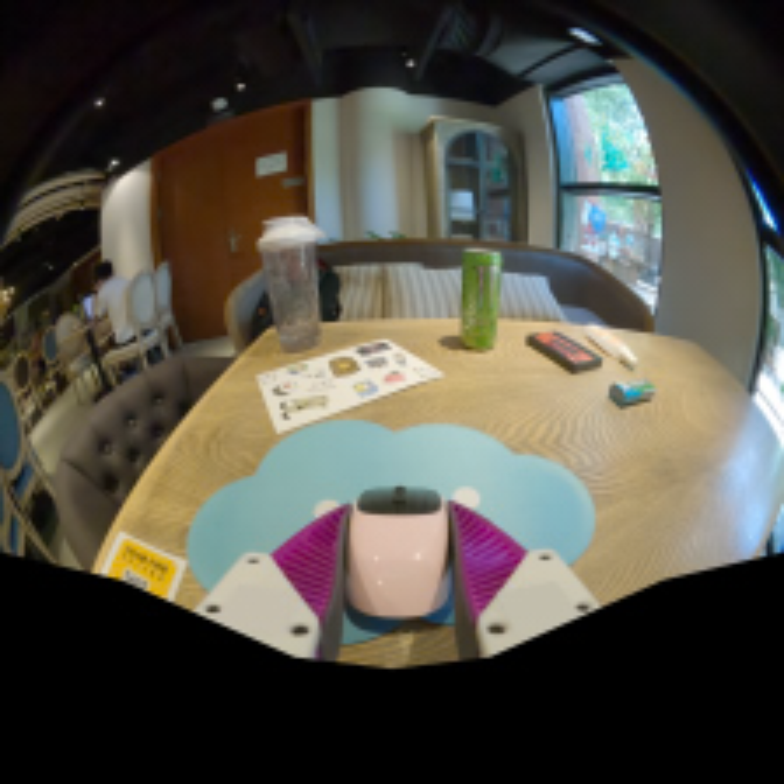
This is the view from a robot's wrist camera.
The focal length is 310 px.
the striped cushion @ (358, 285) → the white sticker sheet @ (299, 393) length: 1058 mm
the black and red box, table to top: 16 mm
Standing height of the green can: 144 mm
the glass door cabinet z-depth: 2058 mm
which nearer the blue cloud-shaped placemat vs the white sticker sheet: the blue cloud-shaped placemat
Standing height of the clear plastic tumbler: 205 mm
